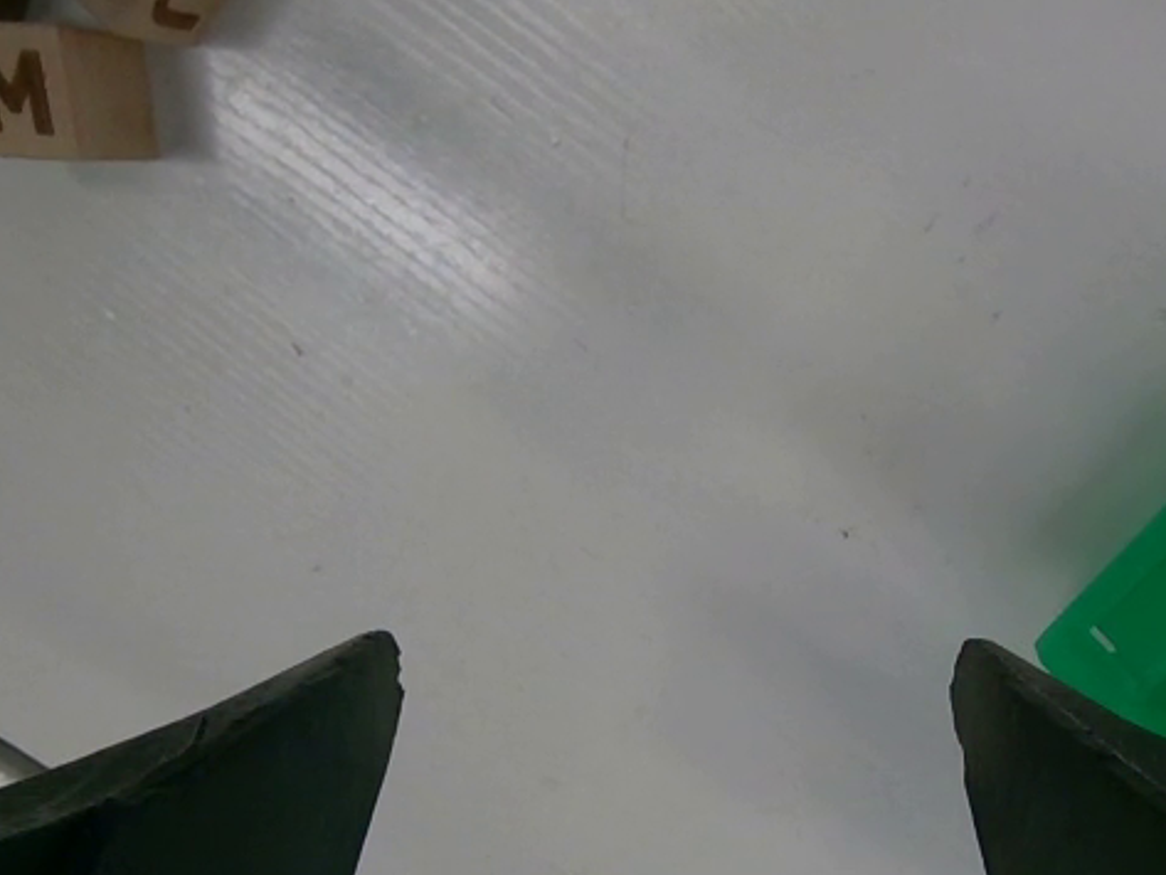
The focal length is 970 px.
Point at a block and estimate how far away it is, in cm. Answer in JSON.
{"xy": [50, 92], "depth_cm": 22.6}
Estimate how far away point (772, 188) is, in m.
0.242
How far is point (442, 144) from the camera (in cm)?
24.8
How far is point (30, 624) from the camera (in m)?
0.322
